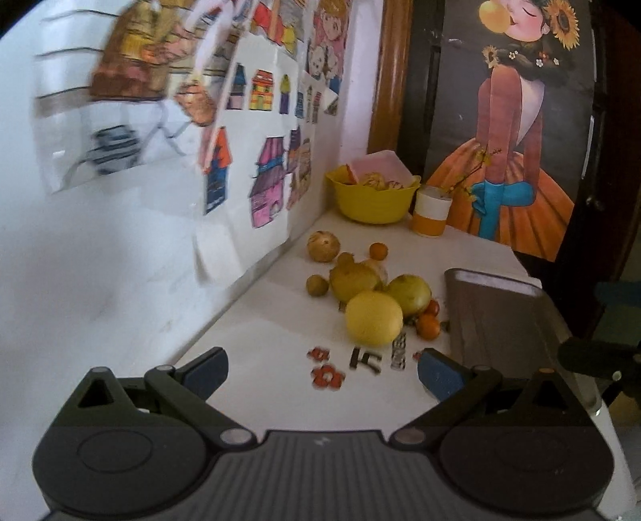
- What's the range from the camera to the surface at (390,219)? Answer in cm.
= 63.4
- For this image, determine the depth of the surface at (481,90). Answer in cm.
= 71.0
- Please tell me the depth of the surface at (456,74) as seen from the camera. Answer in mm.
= 711
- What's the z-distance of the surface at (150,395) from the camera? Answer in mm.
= 79
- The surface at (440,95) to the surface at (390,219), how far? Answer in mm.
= 524
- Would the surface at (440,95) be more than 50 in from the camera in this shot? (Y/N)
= N
